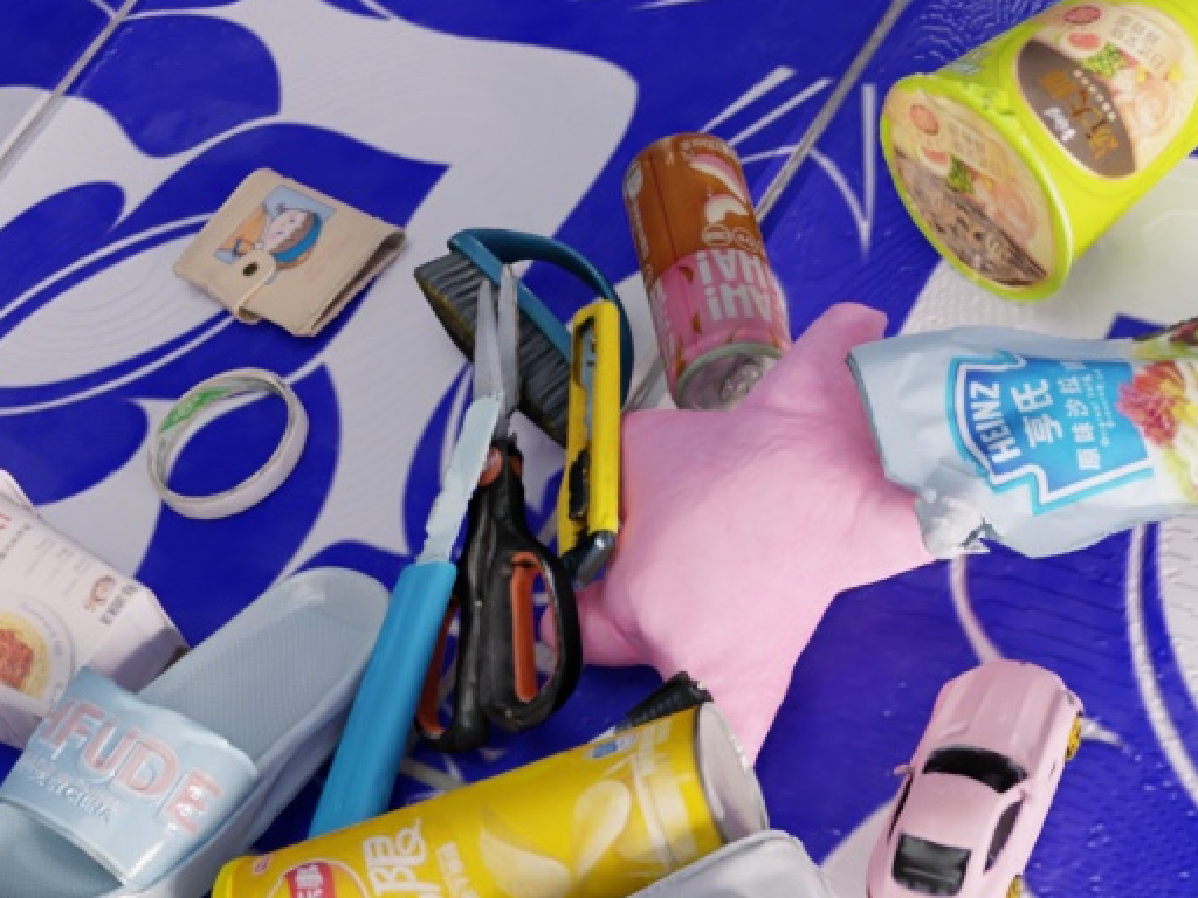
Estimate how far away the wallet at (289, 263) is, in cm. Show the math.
Edges: (221, 206), (353, 299)
Real size across the line of sight ≈ 8.5 cm
Size in pixels = √((353 - 221)² + (299 - 206)²) = 161 px
Focal length ≈ 2150 px
Depth = focal length · real size / size in pixels = 2150 · 8.5 / 161 = 113.5 cm
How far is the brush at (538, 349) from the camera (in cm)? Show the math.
Edges: (470, 229), (628, 394)
Real size across the line of sight ≈ 10.8 cm
Size in pixels = √((628 - 470)² + (394 - 229)²) = 228 px
Depth = focal length · real size / size in pixels = 2150 · 10.8 / 228 = 101.8 cm
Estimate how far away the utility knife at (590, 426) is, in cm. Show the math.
Edges: (593, 300), (584, 585)
Real size across the line of sight ≈ 12.1 cm
Size in pixels = √((593 - 584)² + (585 - 300)²) = 285 px
Depth = focal length · real size / size in pixels = 2150 · 12.1 / 285 = 91.3 cm
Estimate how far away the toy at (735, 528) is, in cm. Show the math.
Edges: (851, 302), (756, 756)
Real size across the line of sight ≈ 19.0 cm
Size in pixels = √((851 - 756)² + (756 - 302)²) = 464 px
Depth = focal length · real size / size in pixels = 2150 · 19.0 / 464 = 88.0 cm
